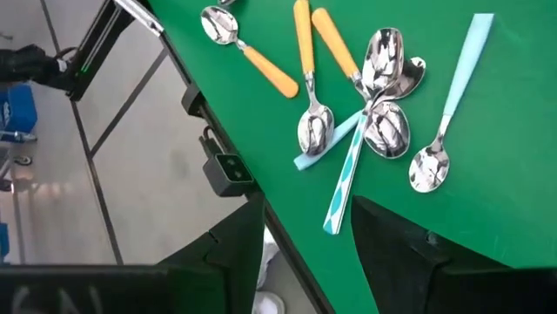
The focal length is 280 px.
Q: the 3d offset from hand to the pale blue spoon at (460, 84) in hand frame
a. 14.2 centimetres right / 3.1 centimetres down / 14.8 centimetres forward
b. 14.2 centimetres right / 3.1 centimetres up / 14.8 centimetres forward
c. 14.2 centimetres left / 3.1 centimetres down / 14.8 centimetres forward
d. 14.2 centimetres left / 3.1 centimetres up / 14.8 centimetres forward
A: b
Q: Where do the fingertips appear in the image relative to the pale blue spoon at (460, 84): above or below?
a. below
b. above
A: a
